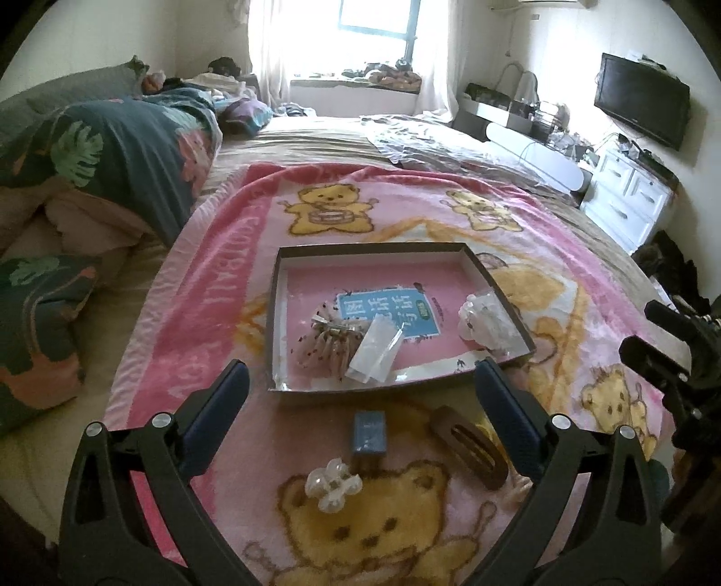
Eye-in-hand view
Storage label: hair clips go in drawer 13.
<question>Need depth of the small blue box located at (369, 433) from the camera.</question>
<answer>218 millimeters.</answer>
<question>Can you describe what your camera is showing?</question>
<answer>A bed covered with a pink teddy bear blanket holds a shallow box of small items, with hair clips and a small blue object in front of it, in a bright bedroom.</answer>
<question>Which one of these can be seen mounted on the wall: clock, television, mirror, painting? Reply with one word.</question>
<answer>Television</answer>
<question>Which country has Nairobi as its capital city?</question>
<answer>Nairobi is the capital of Kenya.</answer>
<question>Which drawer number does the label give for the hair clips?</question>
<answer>The label says the hair clips go in drawer 13.</answer>
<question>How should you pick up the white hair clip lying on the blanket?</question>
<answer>Grip it gently around its middle so the plastic doesn't crack.</answer>
